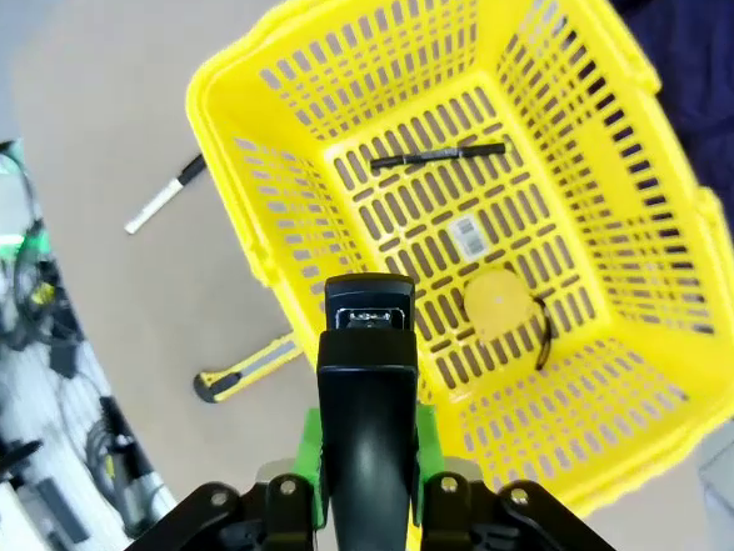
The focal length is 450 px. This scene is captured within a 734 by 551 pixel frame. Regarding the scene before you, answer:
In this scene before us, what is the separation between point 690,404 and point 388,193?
1.024ft

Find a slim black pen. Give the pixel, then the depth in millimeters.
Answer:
[440, 156], 401 millimeters

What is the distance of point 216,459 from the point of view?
1.539 ft

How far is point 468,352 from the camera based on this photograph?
1.379ft

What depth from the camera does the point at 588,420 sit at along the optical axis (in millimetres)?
293

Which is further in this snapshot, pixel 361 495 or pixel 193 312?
pixel 193 312

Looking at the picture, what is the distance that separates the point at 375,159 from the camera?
1.346 feet

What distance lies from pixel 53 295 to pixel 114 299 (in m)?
0.276

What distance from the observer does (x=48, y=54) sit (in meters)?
0.470

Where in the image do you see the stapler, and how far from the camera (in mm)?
(368, 384), 111 mm

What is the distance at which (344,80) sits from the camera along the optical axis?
32.2 cm

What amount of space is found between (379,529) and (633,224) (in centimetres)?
28.3

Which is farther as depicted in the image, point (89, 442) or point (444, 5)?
point (89, 442)

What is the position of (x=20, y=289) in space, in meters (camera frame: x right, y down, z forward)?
(-0.602, 0.017, 0.627)

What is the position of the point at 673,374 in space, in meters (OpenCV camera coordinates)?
(0.229, 0.071, 0.279)

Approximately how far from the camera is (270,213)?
10.69 inches

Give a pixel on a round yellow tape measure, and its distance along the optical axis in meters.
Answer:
[499,304], 0.391 meters

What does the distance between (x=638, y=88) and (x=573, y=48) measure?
59mm

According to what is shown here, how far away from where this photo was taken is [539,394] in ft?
1.177

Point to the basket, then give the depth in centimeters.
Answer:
[293,215], 30.2 centimeters

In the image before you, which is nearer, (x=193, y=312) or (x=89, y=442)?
(x=193, y=312)
